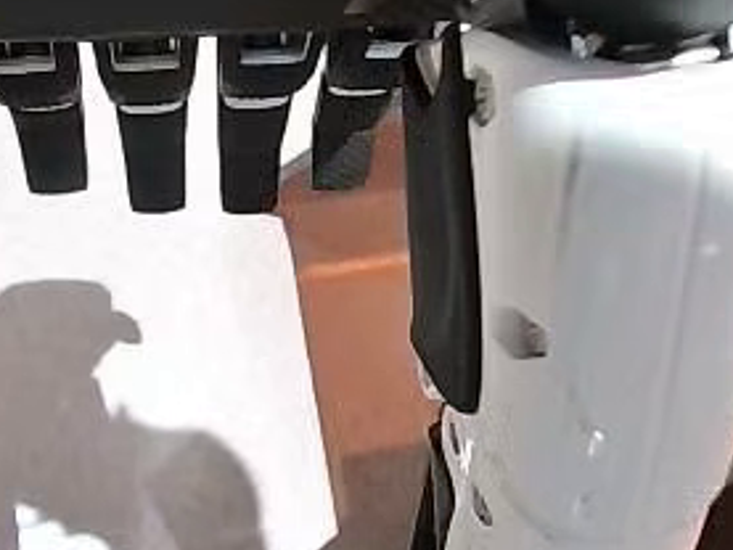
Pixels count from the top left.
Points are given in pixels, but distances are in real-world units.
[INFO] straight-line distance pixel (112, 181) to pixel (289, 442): 8.7 inches
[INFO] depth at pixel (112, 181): 23.0 inches
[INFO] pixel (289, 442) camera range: 23.5 inches
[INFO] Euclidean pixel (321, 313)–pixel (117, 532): 8.3 inches
